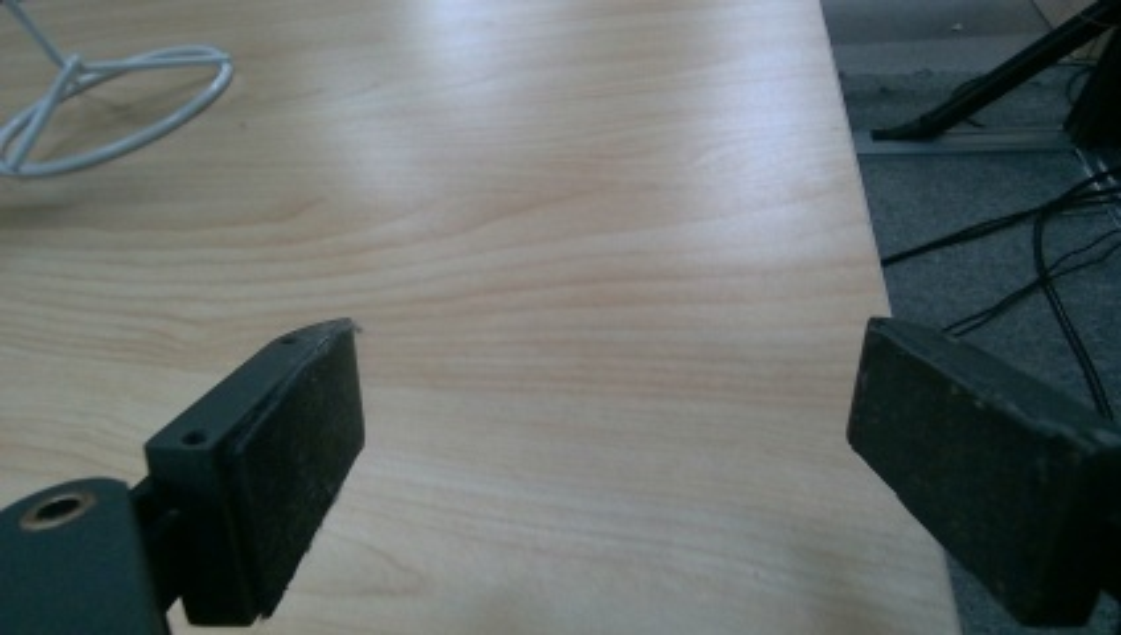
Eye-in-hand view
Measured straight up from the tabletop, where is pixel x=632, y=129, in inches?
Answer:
about 0.0 in
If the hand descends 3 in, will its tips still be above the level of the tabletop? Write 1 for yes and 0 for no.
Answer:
0
